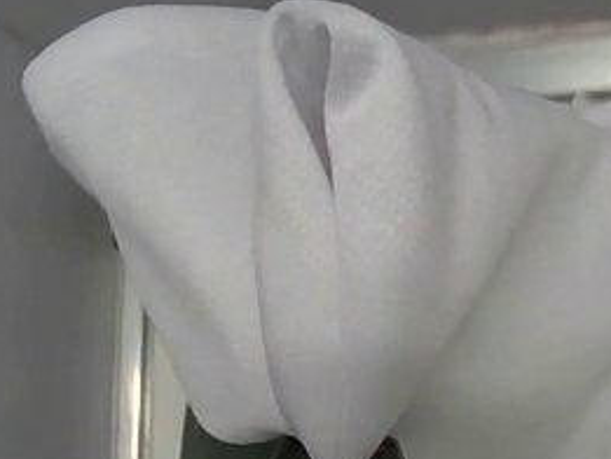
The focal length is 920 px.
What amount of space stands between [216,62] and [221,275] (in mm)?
37

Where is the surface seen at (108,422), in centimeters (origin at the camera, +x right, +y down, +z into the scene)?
(-8.2, 8.1, 38.4)

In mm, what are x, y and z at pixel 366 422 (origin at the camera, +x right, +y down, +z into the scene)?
(9, 27, 127)

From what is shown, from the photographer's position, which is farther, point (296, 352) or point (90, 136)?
point (90, 136)

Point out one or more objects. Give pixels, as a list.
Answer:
- white t-shirt [563, 322]

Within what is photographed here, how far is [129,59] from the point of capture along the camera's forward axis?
0.163 metres

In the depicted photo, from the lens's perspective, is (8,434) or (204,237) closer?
(204,237)

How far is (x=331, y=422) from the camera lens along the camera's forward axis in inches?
4.98

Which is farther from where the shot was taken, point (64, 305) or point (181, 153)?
point (64, 305)

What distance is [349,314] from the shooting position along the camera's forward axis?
0.133 m

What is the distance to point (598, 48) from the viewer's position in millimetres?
337

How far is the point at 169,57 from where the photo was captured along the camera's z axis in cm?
16.2

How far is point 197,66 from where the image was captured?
161 millimetres

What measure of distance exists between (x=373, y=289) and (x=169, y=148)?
0.147 ft

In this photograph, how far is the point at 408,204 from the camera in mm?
139

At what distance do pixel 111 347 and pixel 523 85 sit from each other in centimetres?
19.9

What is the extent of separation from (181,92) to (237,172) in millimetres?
18

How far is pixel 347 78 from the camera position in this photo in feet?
0.481
